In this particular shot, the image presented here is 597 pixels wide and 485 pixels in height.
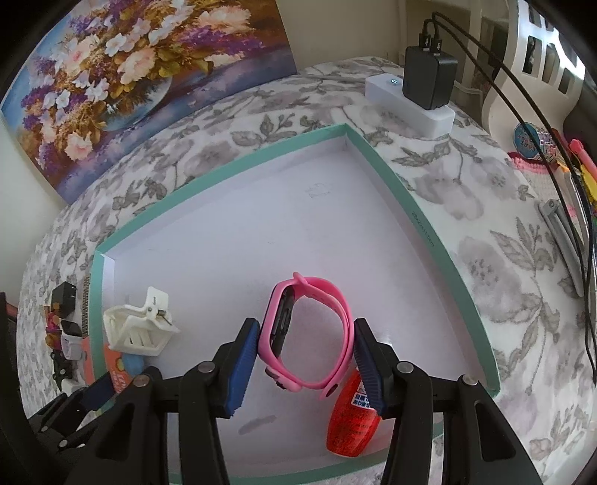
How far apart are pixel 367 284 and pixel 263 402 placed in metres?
0.105

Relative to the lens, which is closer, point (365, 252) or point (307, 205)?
point (365, 252)

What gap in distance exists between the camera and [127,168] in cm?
28.4

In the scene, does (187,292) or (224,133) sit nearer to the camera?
(187,292)

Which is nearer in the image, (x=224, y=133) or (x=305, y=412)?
(x=305, y=412)

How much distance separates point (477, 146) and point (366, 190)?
0.552 ft

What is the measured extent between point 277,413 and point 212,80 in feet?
1.447

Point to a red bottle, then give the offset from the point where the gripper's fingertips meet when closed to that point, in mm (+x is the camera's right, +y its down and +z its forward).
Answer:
[350,421], offset (25, 48, -30)

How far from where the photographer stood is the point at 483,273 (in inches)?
5.28

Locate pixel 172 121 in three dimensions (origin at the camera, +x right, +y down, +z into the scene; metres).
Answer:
(-0.230, -0.251, 0.300)

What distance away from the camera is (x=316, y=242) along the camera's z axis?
6.47 inches

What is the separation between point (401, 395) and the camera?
63 millimetres

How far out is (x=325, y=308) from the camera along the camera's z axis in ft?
0.479

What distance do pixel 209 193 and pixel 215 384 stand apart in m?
0.170

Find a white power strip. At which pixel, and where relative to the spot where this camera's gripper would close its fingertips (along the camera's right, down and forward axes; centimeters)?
(410,104), offset (11.4, -20.5, 5.2)

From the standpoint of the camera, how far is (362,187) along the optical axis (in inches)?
6.94

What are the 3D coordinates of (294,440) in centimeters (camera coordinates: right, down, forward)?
(-0.5, 11.5, 11.6)

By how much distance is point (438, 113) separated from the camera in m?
0.171

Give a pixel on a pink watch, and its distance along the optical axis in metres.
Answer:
(309, 331), 0.142 metres

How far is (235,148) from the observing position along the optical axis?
22.9cm
